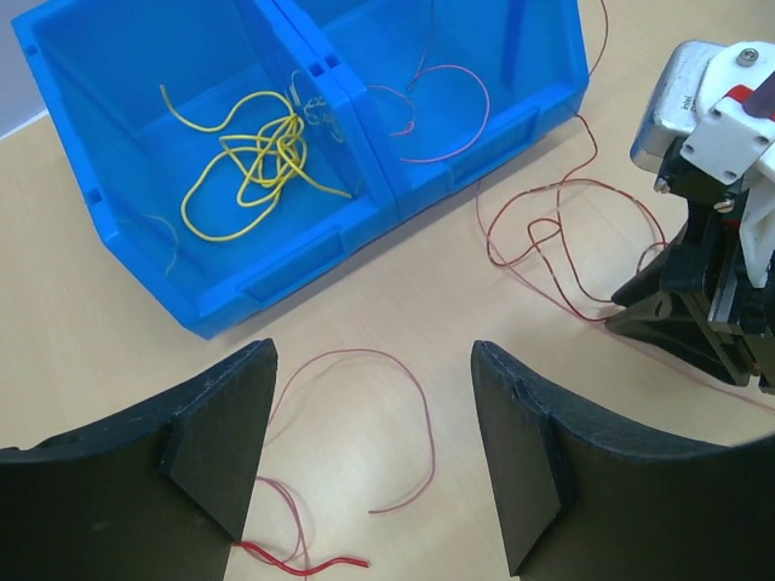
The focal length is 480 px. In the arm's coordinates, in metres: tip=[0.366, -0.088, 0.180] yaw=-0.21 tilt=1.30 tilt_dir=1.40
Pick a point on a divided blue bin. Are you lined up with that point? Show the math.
Divided blue bin: pixel (101, 55)
Where the gripper would land if lowered vertically: (420, 425)
Offset right in the picture ≈ -0.223 m
Offset up in the picture ≈ 0.259 m
Picture right, in the arm's axes = (cos(yaw), sin(yaw)) = (cos(-0.21), sin(-0.21)) = (0.978, -0.208)
Picture up, in the arm's axes = (-sin(yaw), cos(yaw)) = (0.208, 0.978)
Move = offset right × picture right + offset up × picture up = -0.223 × (0.978, -0.208) + 0.259 × (0.208, 0.978) = (-0.164, 0.300) m
Goal = tip + move = (0.366, -0.088) + (-0.164, 0.300) = (0.202, 0.212) m
Length of the move = √((-0.164)² + 0.300²) = 0.342 m
Lined up (within 0.02 m)? 0.342 ≥ 0.02, so no
